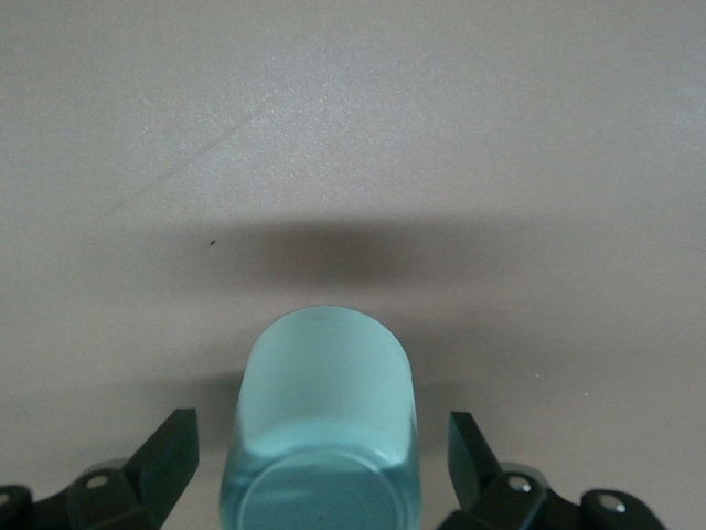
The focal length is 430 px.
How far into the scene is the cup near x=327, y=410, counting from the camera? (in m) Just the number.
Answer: 0.121
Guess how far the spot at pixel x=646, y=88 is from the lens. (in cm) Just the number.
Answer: 17.5
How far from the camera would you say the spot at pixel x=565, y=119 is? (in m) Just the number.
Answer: 0.176
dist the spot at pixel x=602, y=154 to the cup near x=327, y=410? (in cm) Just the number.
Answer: 15.4
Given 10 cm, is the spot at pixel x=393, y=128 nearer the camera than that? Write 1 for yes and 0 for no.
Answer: 0
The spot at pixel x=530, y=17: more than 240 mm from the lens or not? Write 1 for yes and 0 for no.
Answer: 0
